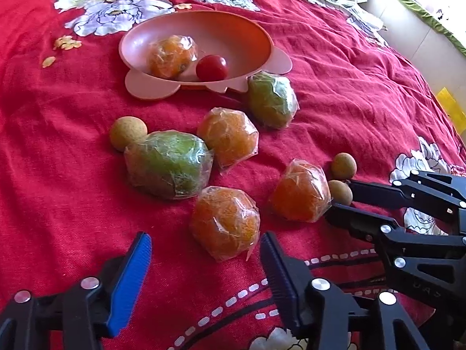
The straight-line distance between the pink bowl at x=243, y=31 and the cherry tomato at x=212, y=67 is 91 millimetres.
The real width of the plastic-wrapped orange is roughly 37 millimetres.
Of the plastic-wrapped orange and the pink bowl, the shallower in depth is the plastic-wrapped orange.
